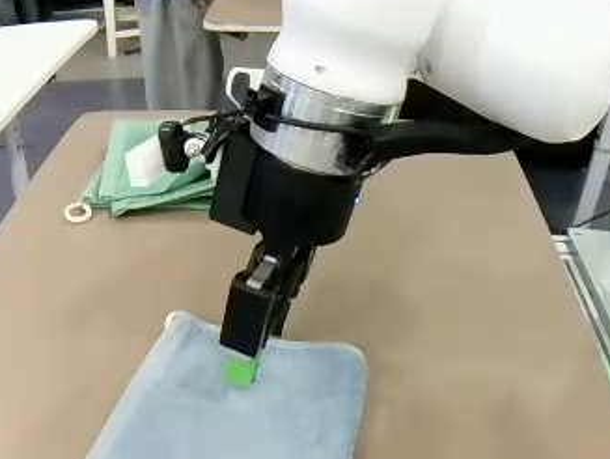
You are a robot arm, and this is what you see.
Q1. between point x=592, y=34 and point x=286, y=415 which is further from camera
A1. I think point x=286, y=415.

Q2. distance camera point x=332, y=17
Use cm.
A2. 36.3 cm or so.

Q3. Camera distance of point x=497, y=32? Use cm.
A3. I'd estimate 35.1 cm.

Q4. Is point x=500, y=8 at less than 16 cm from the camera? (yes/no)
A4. no

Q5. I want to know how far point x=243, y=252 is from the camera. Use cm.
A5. About 65.6 cm.

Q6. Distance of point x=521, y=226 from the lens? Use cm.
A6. It's about 71.6 cm away.

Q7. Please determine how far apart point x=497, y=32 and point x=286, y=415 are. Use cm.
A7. Around 30.2 cm.

